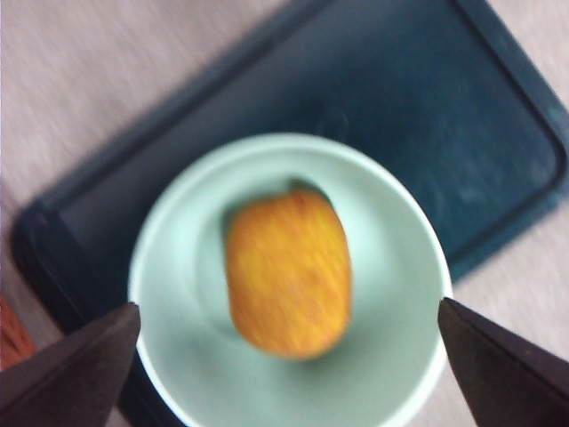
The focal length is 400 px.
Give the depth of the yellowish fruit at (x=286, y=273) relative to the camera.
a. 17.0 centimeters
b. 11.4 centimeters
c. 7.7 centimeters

a.

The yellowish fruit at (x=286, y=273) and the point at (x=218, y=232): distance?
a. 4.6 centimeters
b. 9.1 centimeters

a.

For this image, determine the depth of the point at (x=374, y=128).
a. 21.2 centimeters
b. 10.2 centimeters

a.

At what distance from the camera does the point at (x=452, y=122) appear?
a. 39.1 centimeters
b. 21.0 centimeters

b.

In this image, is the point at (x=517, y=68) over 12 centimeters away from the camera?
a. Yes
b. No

a.

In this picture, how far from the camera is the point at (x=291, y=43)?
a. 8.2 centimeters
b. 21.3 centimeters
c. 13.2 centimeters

b.

